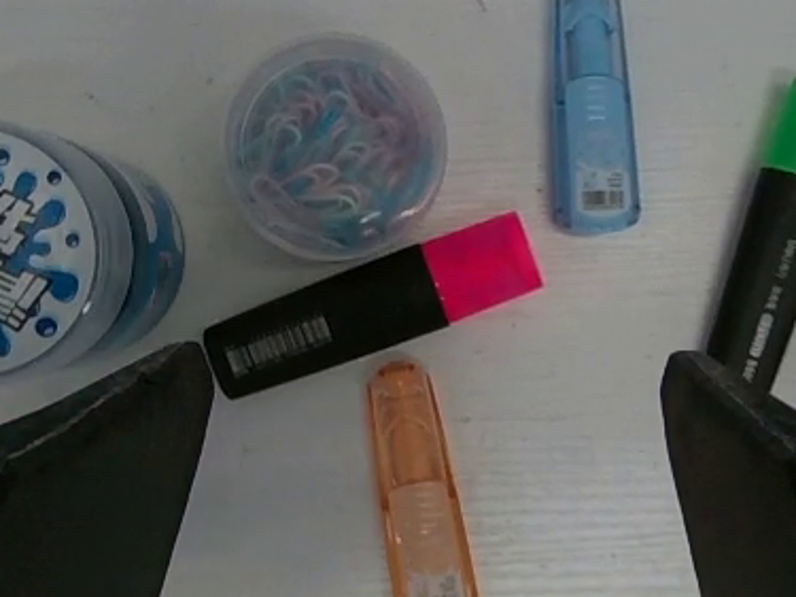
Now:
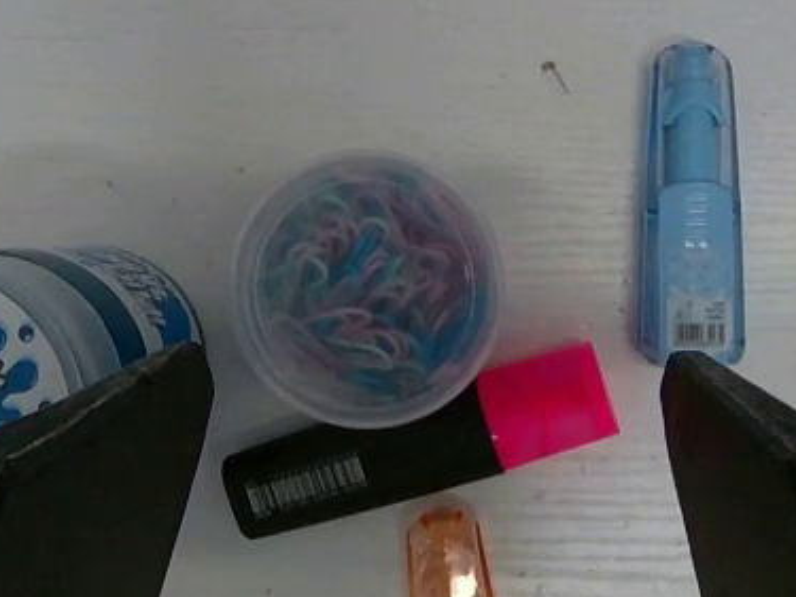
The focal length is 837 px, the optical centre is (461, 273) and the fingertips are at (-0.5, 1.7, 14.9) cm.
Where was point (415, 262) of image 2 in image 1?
[371, 129]
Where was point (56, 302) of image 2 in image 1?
[76, 163]
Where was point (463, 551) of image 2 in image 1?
[417, 399]
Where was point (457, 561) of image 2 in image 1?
[412, 408]
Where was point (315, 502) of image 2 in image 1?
[287, 358]
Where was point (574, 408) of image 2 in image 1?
[505, 270]
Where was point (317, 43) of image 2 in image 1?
out of view
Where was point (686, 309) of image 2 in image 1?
[591, 179]
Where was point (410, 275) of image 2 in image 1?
[368, 139]
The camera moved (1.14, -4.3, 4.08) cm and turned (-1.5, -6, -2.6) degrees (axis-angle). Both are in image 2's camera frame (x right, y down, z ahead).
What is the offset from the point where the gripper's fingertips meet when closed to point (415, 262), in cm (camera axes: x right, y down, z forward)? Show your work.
Match in image 1: (371, 129)
Lens distortion: small
Corrected for the turn = (371, 129) rotated by (1.5, 6, 2.6) degrees = (466, 105)
Disparity in y = 105 − 262 = -157 px
Pixels from centre = 105 − 273 = -168 px
Depth = (focal length × move down − pixels from centre × move ahead) ÷ disparity = (837 × (-4.3) − (-168) × 4.08) ÷ (-157) = (-3599.1 − (-685.44)) ÷ (-157) = -2913.66 ÷ (-157) = 18.6 cm
Right of the camera = (x − centre x) × depth ÷ focal length = (415 − 461) × 18.6 ÷ 837 = -1.0 cm
Down from the camera = (y − centre y) × depth ÷ focal length = (262 − 273) × 18.6 ÷ 837 = -0.2 cm
From the fingertips = (right, down, depth) − fingertips = (-1.0, -0.2, 18.6) − (-0.5, 1.7, 14.9) = (-0.5, -1.9, 3.7) cm
Between the fingers? no
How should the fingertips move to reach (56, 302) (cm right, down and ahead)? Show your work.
Match in image 1: (76, 163)
Lens distortion: small
Corrected for the turn = (76, 163) rotated by (1.5, 6, 2.6) degrees = (182, 131)
Disparity in y = 131 − 302 = -171 px
Pixels from centre = 131 − 273 = -142 px
Depth = (focal length × move down − pixels from centre × move ahead) ÷ disparity = (837 × (-4.3) − (-142) × 4.08) ÷ (-171) = (-3599.1 − (-579.36)) ÷ (-171) = -3019.74 ÷ (-171) = 17.7 cm
Right of the camera = (x − centre x) × depth ÷ focal length = (56 − 461) × 17.7 ÷ 837 = -8.6 cm
Down from the camera = (y − centre y) × depth ÷ focal length = (302 − 273) × 17.7 ÷ 837 = 0.6 cm
From the fingertips = (right, down, depth) − fingertips = (-8.6, 0.6, 17.7) − (-0.5, 1.7, 14.9) = (-8.1, -1.1, 2.8) cm
Between the fingers? no
